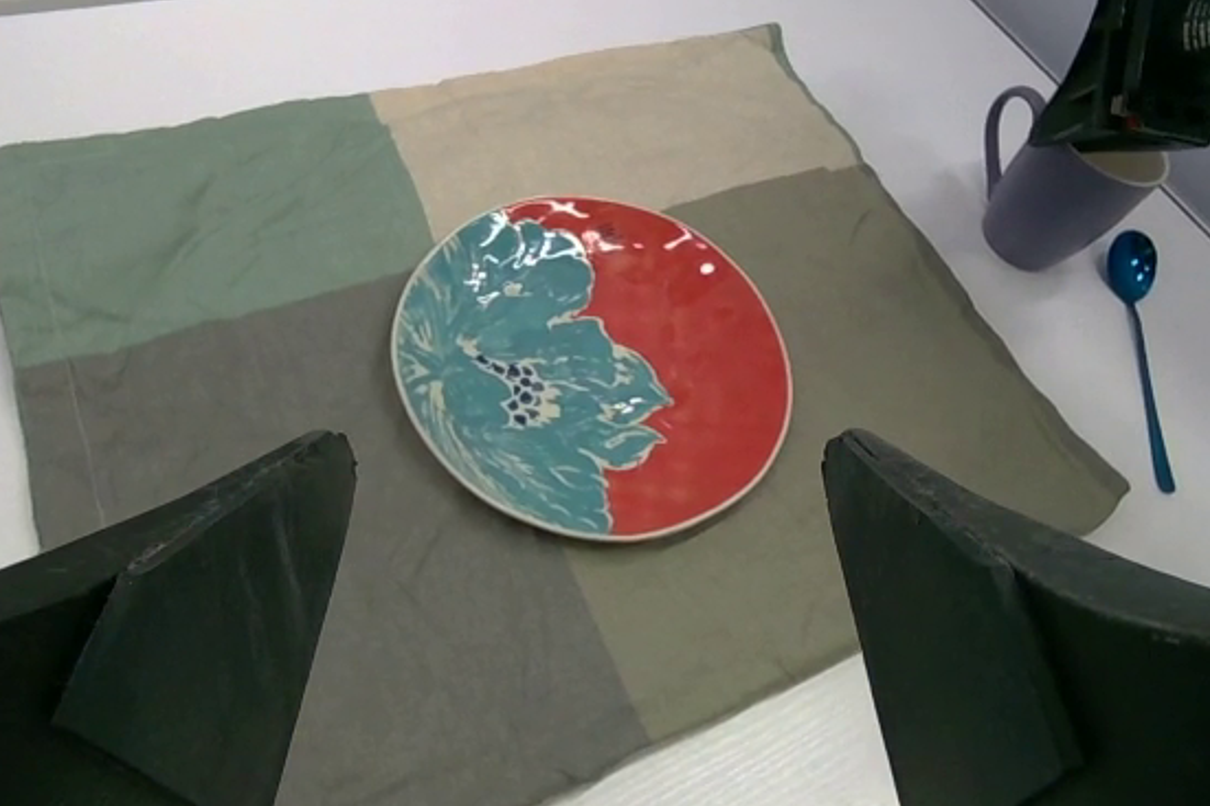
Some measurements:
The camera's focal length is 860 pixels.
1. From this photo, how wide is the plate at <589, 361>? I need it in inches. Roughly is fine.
8
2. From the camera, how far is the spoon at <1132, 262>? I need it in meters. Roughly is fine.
0.61
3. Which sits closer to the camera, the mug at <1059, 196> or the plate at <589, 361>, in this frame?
plate
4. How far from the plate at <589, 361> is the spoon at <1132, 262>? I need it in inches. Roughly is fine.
16
